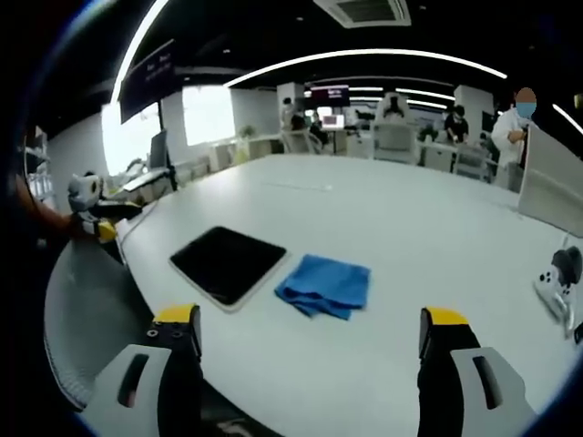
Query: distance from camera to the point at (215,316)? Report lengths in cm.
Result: 23.4cm
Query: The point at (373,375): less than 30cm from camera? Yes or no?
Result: yes
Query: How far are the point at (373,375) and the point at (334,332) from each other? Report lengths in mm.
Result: 75mm
